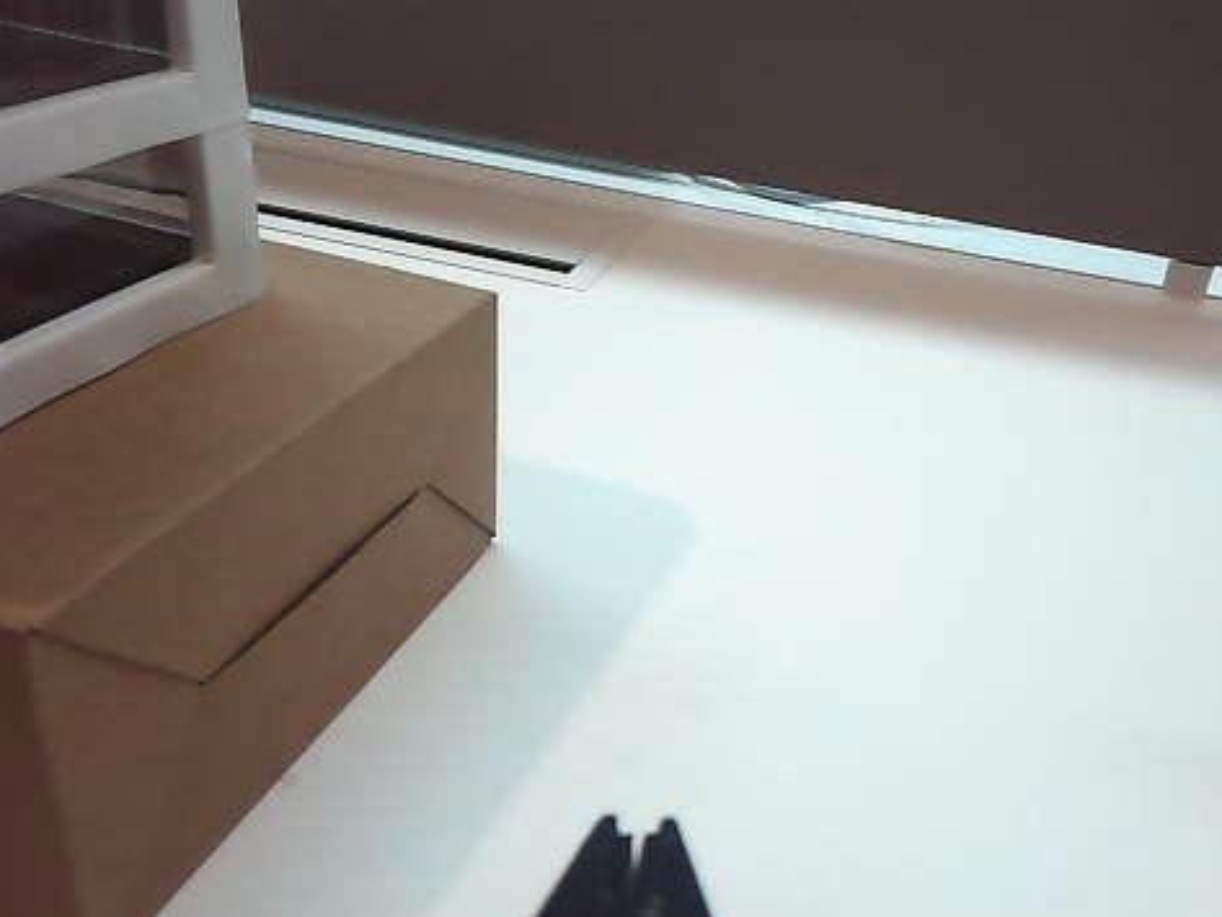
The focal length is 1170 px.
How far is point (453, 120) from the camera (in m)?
0.691
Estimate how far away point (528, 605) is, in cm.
36.4
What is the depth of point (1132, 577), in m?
0.416
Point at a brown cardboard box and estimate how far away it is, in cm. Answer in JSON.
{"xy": [171, 569], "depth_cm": 23.7}
